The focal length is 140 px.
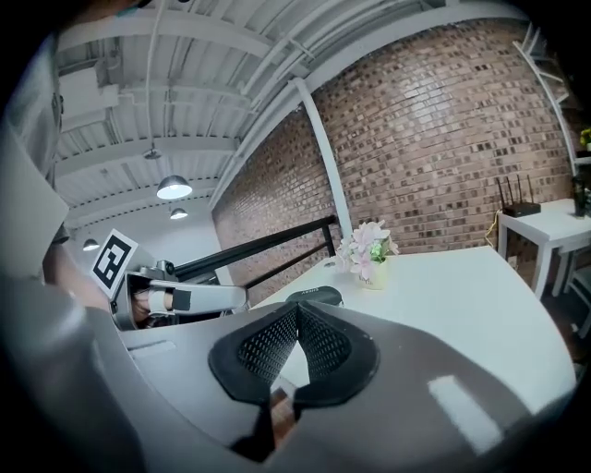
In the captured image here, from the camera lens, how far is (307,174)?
1.503 m

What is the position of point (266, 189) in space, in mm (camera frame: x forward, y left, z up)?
(2113, 473, 686)

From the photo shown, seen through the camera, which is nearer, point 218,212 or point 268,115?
point 268,115

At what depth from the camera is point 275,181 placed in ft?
6.265

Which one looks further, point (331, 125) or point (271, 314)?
point (331, 125)

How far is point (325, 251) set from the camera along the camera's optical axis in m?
1.589

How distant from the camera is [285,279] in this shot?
2337 mm

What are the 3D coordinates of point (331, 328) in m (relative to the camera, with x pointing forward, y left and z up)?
(0.069, -0.020, -0.054)

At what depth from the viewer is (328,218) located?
1.306 m

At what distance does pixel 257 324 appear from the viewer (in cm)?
7.0

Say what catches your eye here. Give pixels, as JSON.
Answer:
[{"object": "glasses case", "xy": [314, 297]}]

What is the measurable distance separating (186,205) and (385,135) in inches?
239.58

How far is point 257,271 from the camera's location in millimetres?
3107

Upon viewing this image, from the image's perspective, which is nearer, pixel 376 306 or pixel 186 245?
pixel 376 306

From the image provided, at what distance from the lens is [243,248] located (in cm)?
71.3

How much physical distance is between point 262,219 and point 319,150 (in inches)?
58.60

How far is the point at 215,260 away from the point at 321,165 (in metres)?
1.285

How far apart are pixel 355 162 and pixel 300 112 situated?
0.943m
